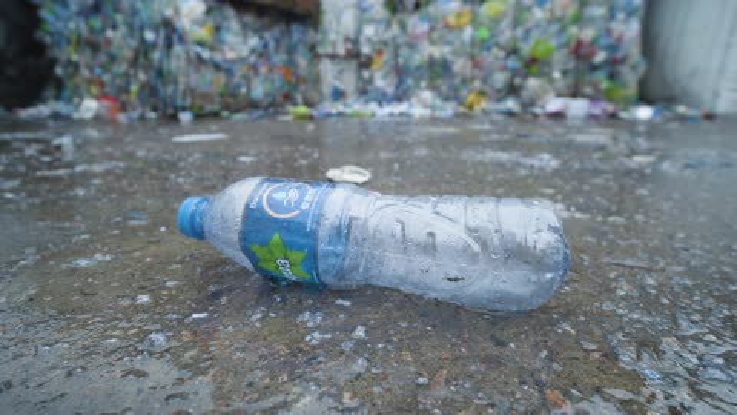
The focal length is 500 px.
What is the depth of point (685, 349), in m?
0.249
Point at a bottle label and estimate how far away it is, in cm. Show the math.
Position in the image: (284, 229)
Edges: (283, 282), (286, 180)
Size in pixels = sqrt((286 - 283)^2 + (282 - 180)^2) = 102 px
Real size: about 5.7 cm
Distance from the camera = focal length * real size / size in pixels = 500 * 5.7 / 102 = 27.9 cm
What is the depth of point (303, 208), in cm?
28.0
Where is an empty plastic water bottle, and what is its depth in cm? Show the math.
Position in the image: (386, 242)
Edges: (177, 217), (567, 263)
Size in pixels = sqrt((567 - 177)^2 + (263 - 217)^2) = 393 px
Real size: about 23.1 cm
Distance from the camera = focal length * real size / size in pixels = 500 * 23.1 / 393 = 29.4 cm
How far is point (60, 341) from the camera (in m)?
0.250
